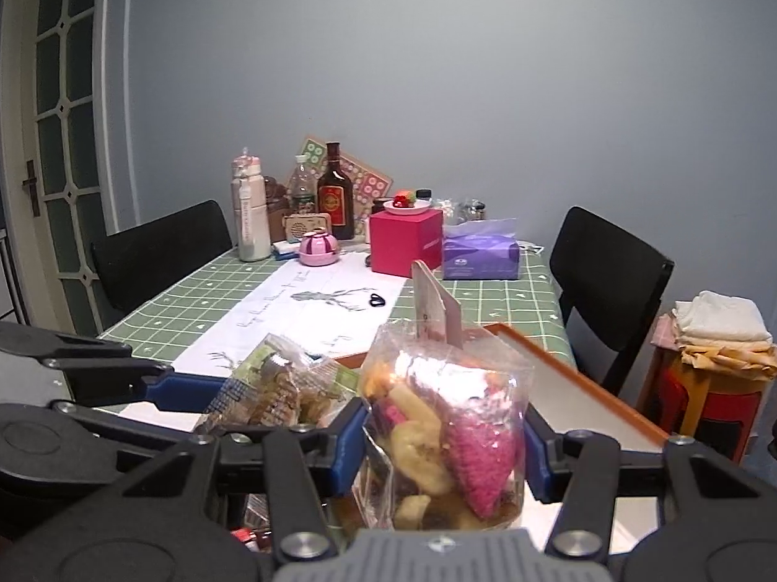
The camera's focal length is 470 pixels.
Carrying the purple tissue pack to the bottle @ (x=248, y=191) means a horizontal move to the left in the frame.
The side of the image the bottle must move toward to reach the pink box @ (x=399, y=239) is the right.
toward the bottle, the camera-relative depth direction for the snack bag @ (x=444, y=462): farther
